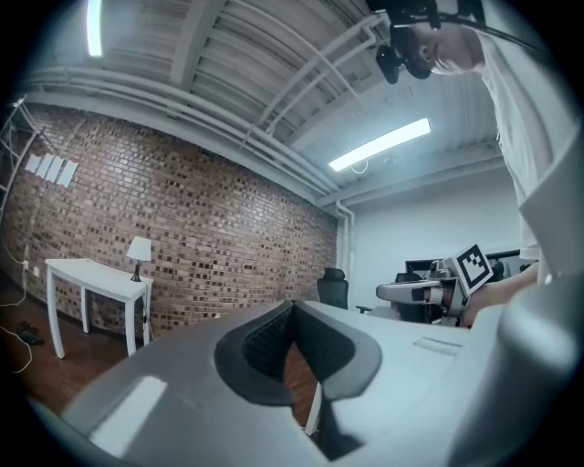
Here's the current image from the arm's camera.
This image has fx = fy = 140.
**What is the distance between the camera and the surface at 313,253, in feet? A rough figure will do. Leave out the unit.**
8

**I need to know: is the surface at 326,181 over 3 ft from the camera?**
Yes

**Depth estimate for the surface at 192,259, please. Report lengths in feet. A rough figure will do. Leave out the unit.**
4

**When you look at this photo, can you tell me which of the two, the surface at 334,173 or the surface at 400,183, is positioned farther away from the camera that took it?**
surface at 334,173

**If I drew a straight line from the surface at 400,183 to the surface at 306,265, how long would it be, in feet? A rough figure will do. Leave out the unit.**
7

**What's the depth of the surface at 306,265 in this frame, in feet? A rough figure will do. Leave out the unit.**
8

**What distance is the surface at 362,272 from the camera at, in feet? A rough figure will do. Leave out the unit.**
8

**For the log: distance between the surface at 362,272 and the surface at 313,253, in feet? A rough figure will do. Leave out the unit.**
3

